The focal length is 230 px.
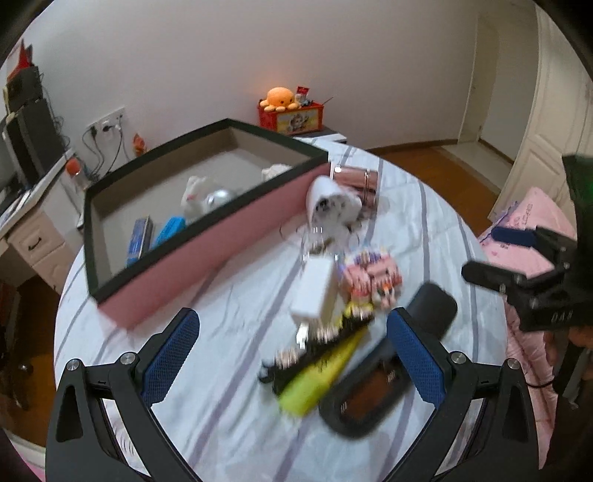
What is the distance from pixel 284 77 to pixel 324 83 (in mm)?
274

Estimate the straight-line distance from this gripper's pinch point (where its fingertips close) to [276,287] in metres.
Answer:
0.061

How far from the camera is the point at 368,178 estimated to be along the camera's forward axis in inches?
9.34

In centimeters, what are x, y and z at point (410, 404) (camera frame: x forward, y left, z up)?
(11.5, -8.5, -11.3)

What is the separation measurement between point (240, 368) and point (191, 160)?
1.063 feet

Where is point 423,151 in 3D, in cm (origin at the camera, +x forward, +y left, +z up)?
(190.3, -135.9, 94.0)

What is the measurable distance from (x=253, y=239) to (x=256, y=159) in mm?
175

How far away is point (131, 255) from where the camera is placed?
0.634ft

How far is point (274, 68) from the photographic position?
974 millimetres

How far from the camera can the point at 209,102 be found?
0.972m

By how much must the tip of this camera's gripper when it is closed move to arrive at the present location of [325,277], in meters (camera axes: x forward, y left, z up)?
(0.027, -0.025, 0.011)

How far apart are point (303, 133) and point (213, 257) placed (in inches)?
44.20

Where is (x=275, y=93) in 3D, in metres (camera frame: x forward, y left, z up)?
(0.949, 0.070, 0.738)

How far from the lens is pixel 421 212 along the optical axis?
0.247 meters

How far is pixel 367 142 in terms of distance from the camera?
1.635 m

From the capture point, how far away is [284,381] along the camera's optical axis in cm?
13.1

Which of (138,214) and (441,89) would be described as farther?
(441,89)

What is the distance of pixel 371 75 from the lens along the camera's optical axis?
1.208 metres

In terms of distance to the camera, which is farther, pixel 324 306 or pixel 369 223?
pixel 369 223

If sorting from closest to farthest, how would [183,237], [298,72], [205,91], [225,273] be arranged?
[183,237] < [225,273] < [205,91] < [298,72]

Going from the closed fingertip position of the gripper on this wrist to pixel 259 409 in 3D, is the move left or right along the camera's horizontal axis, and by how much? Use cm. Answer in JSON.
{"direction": "left", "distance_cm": 2.0}

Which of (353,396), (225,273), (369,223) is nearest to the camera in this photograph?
(353,396)

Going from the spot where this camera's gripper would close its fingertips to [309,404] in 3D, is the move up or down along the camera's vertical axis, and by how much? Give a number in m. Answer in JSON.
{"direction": "down", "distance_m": 0.069}

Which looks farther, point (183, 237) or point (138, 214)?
point (138, 214)

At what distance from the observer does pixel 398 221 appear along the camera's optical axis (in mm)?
238

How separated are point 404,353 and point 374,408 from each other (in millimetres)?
67

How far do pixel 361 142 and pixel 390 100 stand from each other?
1.471 ft
